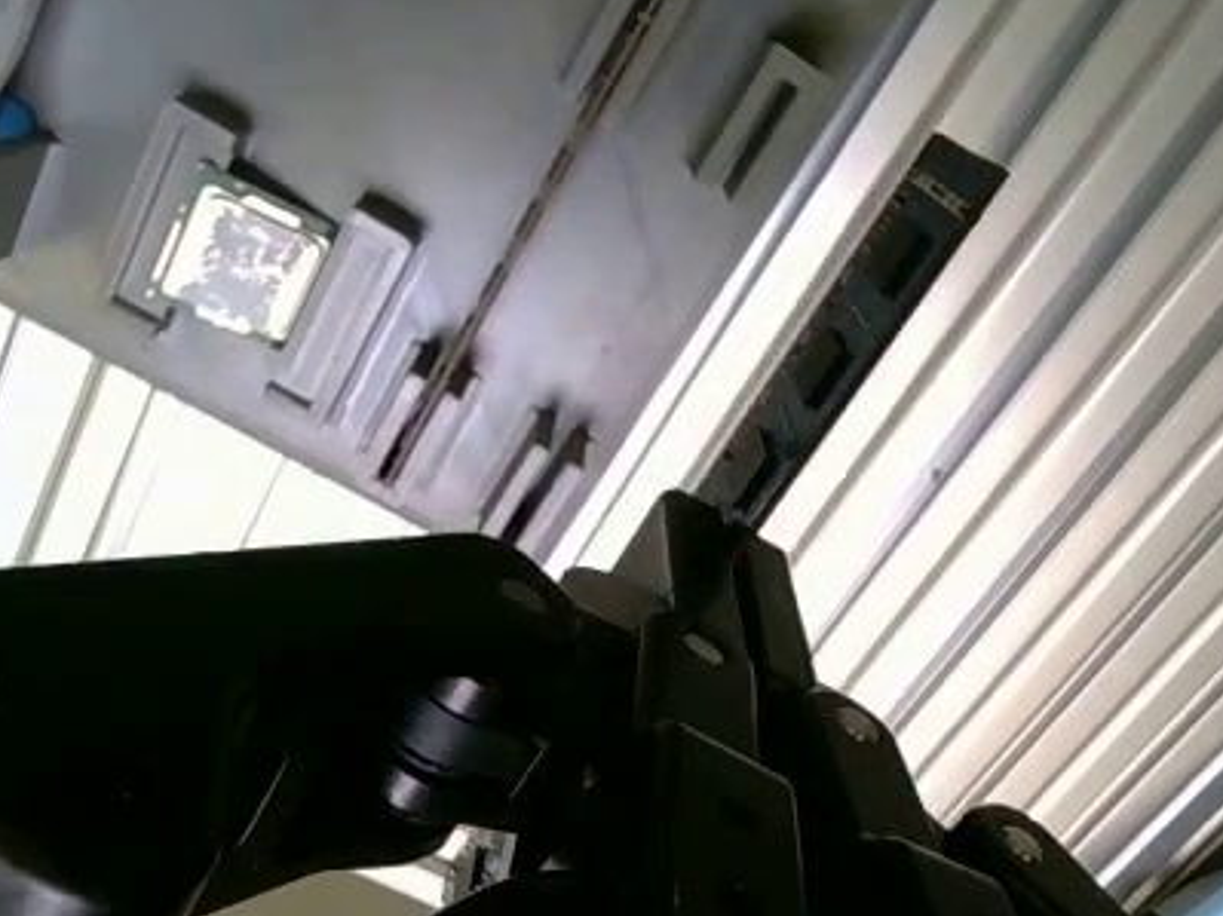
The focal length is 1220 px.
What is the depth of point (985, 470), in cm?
34.3
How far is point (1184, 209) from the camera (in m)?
0.309
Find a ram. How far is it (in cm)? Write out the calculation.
Pixel: (872, 307)
Opposite edges: (731, 509), (971, 154)
Span in the image = sqrt((971 - 731)^2 + (509 - 154)^2) = 429 px
Physical span ≈ 5.0 cm
Distance = focal length * physical span / span in the image = 1220 * 5.0 / 429 = 14.2 cm
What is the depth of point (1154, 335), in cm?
32.4
